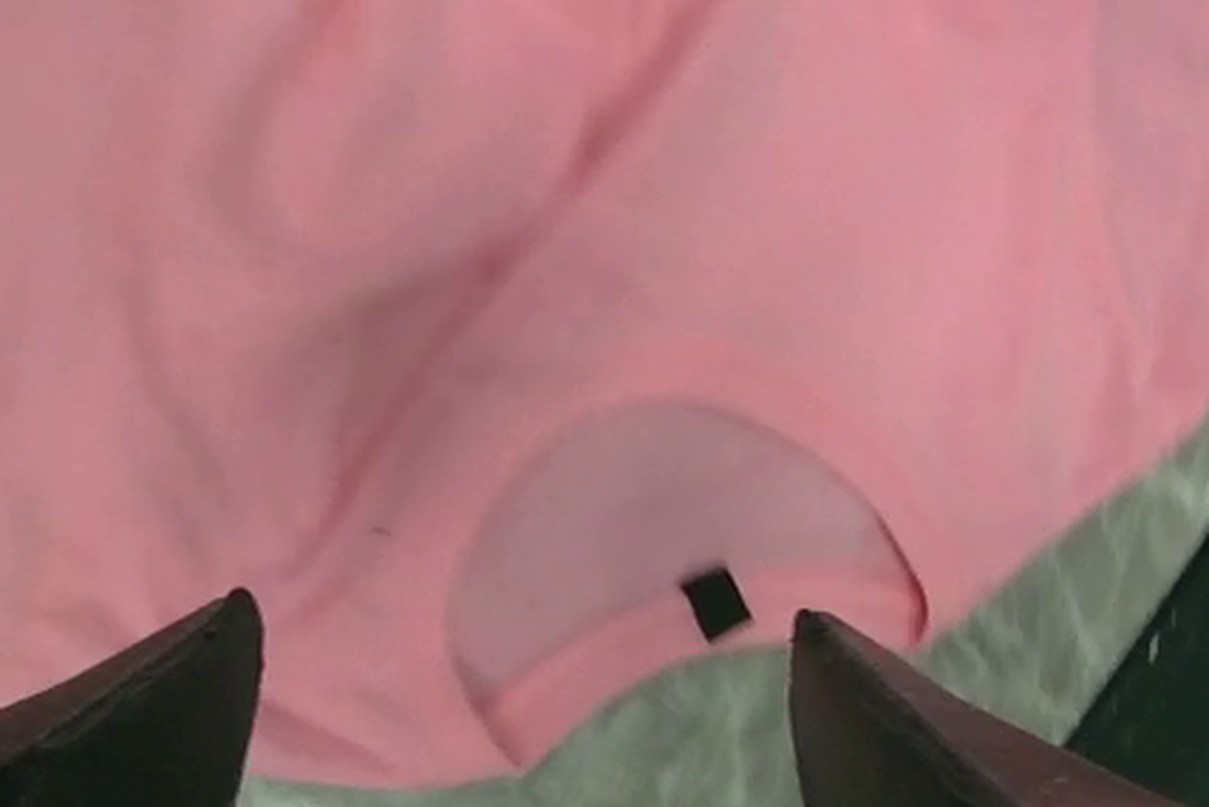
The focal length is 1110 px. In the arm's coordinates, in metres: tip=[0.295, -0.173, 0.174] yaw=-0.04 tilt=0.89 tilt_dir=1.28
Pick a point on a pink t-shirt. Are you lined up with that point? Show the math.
Pink t-shirt: pixel (559, 253)
Where the gripper would land if lowered straight down: (375, 545)
Gap right in the picture ≈ 0.051 m
Gap up in the picture ≈ 0.083 m
Picture right, in the arm's axes = (cos(yaw), sin(yaw)) = (cos(-0.04), sin(-0.04)) = (0.999, -0.040)
Picture up, in the arm's axes = (-sin(yaw), cos(yaw)) = (0.040, 0.999)
Move = gap right * picture right + gap up * picture up = 0.051 * (0.999, -0.040) + 0.083 * (0.040, 0.999) = (0.054, 0.081) m
Target = tip + move = (0.295, -0.173) + (0.054, 0.081) = (0.349, -0.092) m
Length of the move = sqrt(0.054^2 + 0.081^2) = 0.097 m
Lined up (within 0.02 m)? 0.097 >= 0.02, so no
